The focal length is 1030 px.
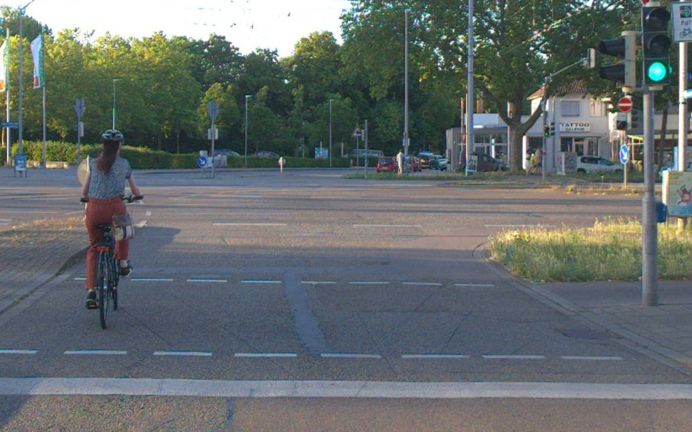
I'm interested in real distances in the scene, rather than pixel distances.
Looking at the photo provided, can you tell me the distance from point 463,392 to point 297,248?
9.98 metres

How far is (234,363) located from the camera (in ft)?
26.2

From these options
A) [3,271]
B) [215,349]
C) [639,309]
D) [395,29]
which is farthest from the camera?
[395,29]

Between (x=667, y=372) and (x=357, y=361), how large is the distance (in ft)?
7.68

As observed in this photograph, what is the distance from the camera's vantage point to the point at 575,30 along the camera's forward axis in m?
71.6

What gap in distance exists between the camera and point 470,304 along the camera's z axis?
37.4 feet

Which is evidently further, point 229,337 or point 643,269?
point 643,269

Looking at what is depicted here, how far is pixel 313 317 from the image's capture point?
10.2m

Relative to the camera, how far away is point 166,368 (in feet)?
25.7

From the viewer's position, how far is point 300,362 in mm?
8097

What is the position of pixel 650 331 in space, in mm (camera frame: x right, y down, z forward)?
(2856, 1029, 9965)

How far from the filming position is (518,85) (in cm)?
6964

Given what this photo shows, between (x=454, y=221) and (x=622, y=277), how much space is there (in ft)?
32.4

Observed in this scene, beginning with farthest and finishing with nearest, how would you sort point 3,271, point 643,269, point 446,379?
point 643,269 → point 3,271 → point 446,379

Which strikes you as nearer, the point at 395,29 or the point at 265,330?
the point at 265,330

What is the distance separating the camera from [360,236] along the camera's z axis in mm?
19728

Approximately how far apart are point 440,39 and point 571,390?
219 ft

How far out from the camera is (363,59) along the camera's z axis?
67.7m

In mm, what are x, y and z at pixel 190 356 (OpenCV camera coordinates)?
(-1230, 1058, 8189)

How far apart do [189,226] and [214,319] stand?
11325 mm

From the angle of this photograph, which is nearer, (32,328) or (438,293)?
(32,328)

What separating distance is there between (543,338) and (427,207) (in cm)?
1781

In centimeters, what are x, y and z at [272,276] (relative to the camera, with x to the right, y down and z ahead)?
(-96, 74, 1342)
